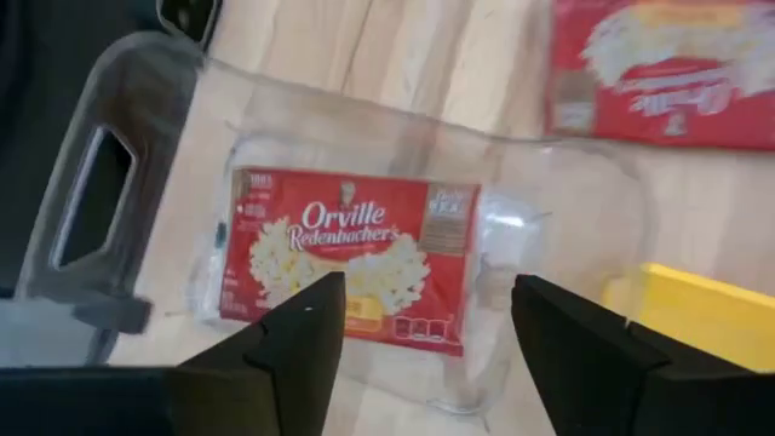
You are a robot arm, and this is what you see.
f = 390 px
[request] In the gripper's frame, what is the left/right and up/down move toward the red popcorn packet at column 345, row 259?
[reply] 1.5in to the left, 2.1in down
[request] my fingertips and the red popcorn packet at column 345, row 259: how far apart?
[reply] 5.5in
